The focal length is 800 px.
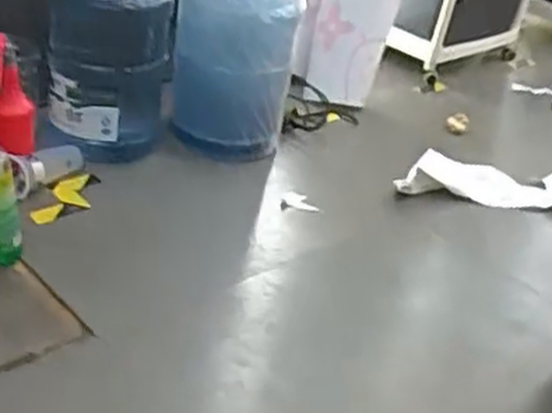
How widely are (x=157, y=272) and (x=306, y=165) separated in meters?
0.464

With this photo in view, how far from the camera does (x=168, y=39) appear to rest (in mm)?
1648

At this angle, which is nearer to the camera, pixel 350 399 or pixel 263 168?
pixel 350 399

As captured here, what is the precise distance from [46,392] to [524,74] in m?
2.019

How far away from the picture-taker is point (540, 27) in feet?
8.955

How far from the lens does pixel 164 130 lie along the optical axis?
176.8 cm

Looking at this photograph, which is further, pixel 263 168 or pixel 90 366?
pixel 263 168

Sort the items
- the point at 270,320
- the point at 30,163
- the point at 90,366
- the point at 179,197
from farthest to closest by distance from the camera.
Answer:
the point at 179,197
the point at 30,163
the point at 270,320
the point at 90,366

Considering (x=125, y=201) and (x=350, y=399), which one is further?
(x=125, y=201)

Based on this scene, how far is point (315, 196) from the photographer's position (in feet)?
5.655

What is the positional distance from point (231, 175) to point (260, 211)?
0.496 feet

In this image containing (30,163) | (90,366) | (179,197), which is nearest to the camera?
(90,366)

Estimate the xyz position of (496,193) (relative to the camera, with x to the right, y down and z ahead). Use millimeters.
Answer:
(498, -27, 1899)

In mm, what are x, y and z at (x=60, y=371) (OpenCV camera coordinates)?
(-325, 250, 1175)

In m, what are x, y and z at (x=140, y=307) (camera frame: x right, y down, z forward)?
(-0.232, 0.173, 1.355)

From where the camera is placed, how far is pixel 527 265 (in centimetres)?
183.2

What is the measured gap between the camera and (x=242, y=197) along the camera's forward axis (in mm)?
1713

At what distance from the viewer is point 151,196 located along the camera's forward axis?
1657 millimetres

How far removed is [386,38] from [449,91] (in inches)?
9.36

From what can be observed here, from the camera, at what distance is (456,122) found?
215.6cm

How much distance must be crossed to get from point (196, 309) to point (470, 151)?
104.4 centimetres

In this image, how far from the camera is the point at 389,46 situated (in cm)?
225.6

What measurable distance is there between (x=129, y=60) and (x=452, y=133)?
0.902 m
